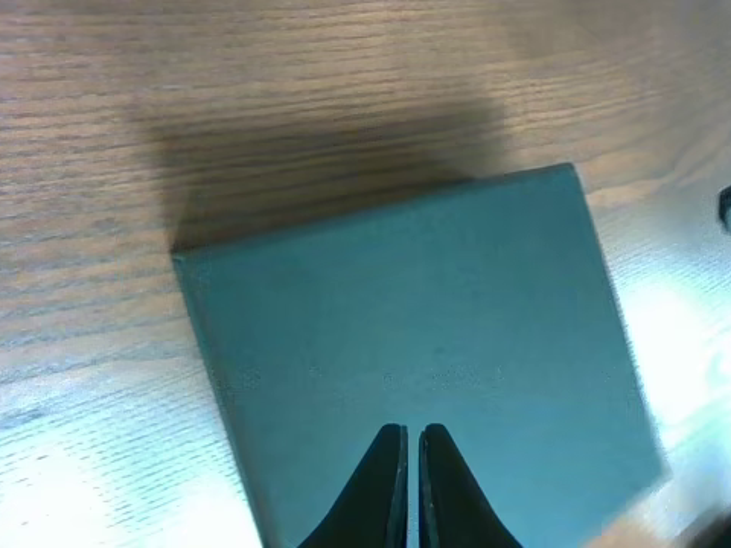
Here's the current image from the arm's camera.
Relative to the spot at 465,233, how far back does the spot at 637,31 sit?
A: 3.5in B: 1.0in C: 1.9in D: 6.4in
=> D
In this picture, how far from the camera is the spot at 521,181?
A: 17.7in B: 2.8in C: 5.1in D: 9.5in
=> D
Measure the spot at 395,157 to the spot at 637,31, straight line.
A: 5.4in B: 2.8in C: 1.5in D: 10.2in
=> D
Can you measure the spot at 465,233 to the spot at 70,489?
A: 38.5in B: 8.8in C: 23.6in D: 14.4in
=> B
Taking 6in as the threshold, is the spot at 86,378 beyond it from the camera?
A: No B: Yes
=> B
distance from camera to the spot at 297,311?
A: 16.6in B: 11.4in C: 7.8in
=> C
